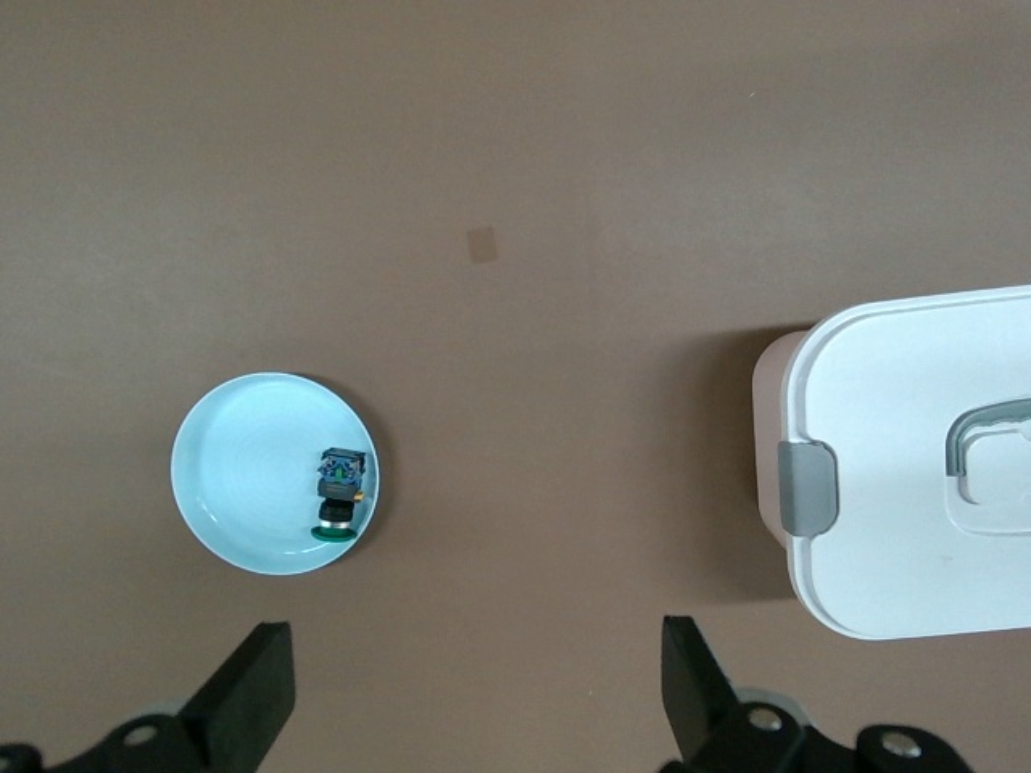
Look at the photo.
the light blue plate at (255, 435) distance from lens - 22.2 in.
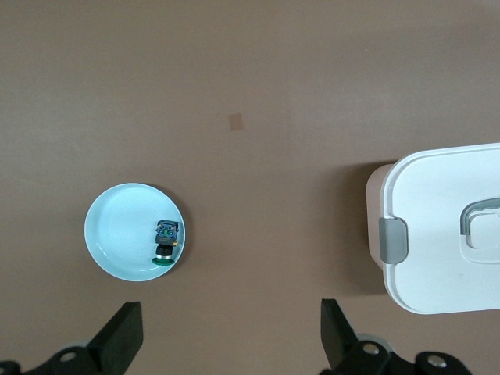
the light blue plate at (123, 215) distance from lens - 22.2 in.
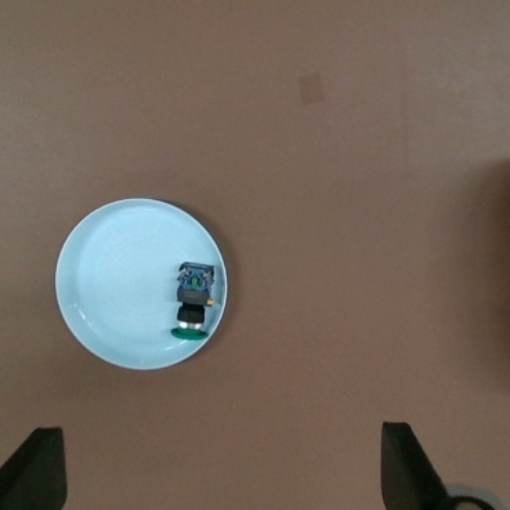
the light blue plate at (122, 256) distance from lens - 23.0 in.
